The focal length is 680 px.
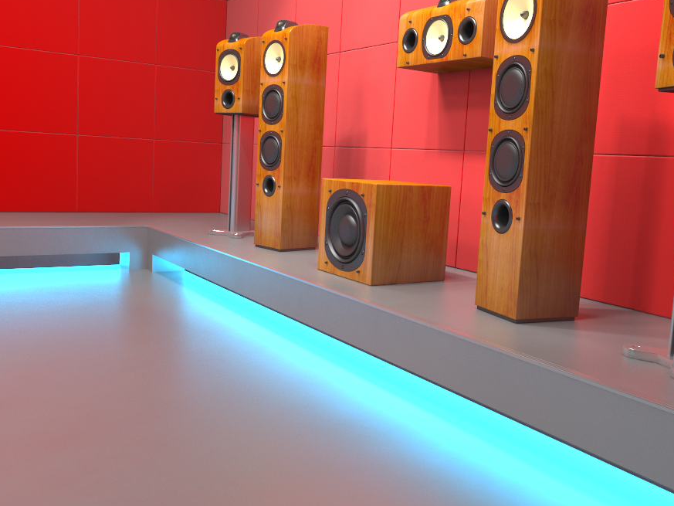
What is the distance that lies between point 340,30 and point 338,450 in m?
2.57

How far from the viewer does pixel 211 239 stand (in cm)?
347

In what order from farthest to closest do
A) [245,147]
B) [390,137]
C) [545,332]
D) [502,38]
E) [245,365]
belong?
[245,147] > [390,137] > [245,365] > [502,38] > [545,332]

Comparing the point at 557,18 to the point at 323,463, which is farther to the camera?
the point at 557,18

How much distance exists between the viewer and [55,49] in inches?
167

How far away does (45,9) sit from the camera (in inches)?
164

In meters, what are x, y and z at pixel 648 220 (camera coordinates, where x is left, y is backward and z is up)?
(-1.00, -2.18, 0.10)

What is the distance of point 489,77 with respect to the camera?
2.73m

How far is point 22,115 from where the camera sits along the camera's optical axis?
13.8 ft

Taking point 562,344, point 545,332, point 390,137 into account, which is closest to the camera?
point 562,344

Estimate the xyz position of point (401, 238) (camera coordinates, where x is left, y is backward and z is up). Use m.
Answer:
(-0.23, -2.46, 0.05)

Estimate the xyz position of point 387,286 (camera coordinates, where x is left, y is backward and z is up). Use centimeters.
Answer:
(-18, -241, -12)

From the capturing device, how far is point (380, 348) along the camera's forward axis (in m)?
2.08

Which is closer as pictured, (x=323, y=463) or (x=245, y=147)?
(x=323, y=463)

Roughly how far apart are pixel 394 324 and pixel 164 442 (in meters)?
0.73

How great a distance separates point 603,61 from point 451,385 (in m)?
1.26

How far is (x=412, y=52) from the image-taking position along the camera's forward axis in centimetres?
277

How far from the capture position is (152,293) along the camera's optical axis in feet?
10.8

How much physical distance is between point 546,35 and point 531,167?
36cm

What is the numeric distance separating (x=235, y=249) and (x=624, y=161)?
5.55ft

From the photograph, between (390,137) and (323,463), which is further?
(390,137)

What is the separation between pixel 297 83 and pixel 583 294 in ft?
5.04

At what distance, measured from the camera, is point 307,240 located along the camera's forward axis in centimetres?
324
